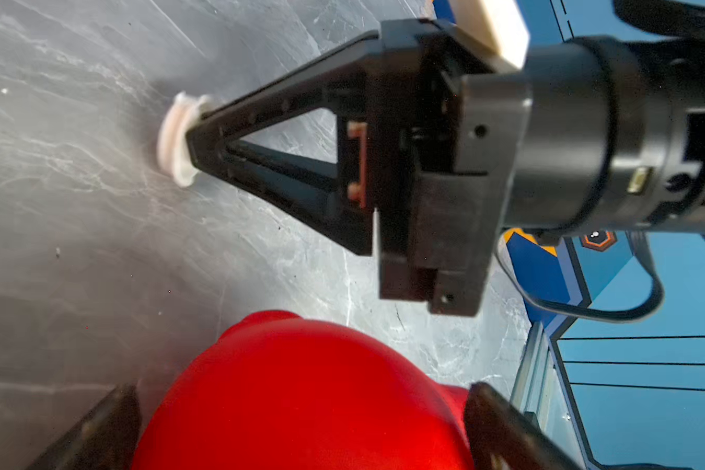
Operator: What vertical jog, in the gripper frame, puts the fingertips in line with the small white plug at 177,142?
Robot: Just 1.7 in up.
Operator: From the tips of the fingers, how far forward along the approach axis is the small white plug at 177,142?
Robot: Around 3.1 in forward.
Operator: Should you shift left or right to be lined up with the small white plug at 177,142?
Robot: Left.
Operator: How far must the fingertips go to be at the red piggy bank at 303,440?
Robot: About 1.0 in straight-line.
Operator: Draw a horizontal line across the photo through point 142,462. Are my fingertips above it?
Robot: Yes.
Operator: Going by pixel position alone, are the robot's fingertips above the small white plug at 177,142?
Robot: No.
